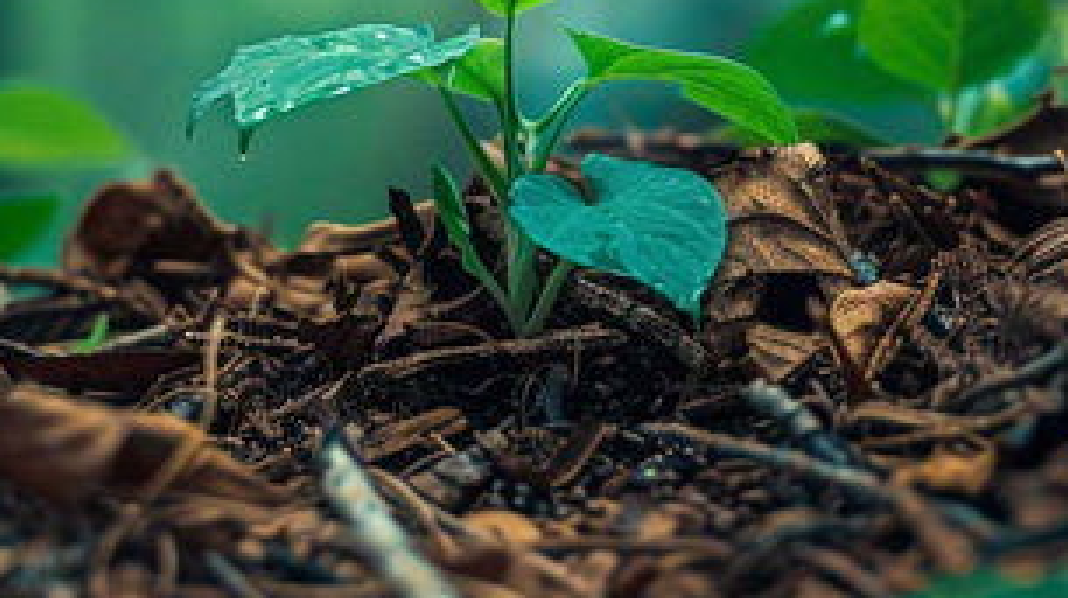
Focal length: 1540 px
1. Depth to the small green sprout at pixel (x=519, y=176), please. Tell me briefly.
In camera coordinates, the small green sprout at pixel (x=519, y=176) has a depth of 281 millimetres.
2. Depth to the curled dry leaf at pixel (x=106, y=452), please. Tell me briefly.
In camera coordinates, the curled dry leaf at pixel (x=106, y=452) has a depth of 228 millimetres.
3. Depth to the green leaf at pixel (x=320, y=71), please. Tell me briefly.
In camera coordinates, the green leaf at pixel (x=320, y=71) has a depth of 261 millimetres.
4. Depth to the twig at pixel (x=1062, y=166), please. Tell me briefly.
In camera coordinates, the twig at pixel (x=1062, y=166) has a depth of 304 millimetres.
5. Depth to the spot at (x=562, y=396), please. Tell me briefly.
In camera coordinates, the spot at (x=562, y=396) has a depth of 283 millimetres.
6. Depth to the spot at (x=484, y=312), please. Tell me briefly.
In camera coordinates, the spot at (x=484, y=312) has a depth of 298 millimetres.
